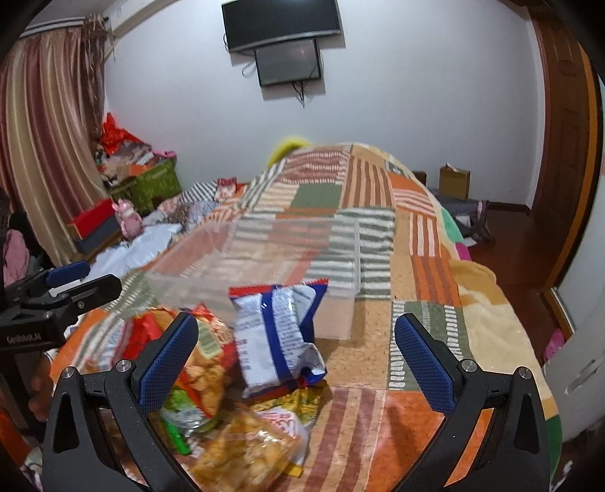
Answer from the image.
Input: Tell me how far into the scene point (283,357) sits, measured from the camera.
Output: 16.1 cm
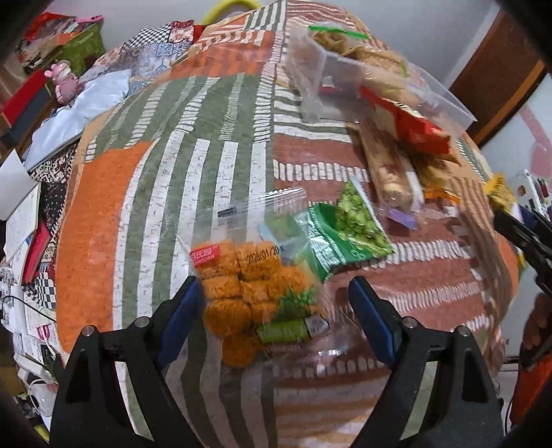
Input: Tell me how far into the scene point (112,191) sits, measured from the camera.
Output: 12.8 cm
